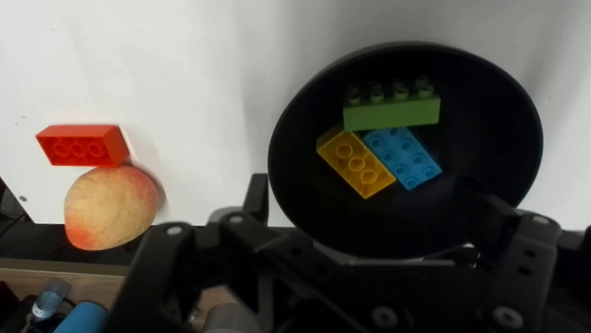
- How far off is the yellow block at 355,163 from the red block at 83,145, in centimeters? Format: JSON
- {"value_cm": 23.3}
- Where along the depth axis is the red block at 83,145, counting from the camera, in centimeters? Format: JSON
- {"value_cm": 29.4}
- What's the distance to the peach-orange ball from the camera position, in centimeters? Format: JSON
- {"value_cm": 28.0}
- Before I pick it up, is the red block at 83,145 wider than 6.1 centimeters? Format: JSON
- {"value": false}
